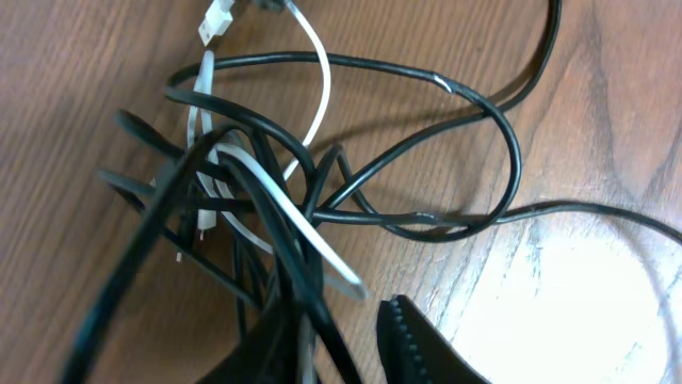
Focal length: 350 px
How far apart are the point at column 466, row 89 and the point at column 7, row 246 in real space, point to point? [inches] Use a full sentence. The real-world distance between the point at column 466, row 89 and the point at column 7, row 246 is approximately 10.9 inches.
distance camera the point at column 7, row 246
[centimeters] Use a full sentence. The point at column 7, row 246 is at a depth of 20.1 centimeters.
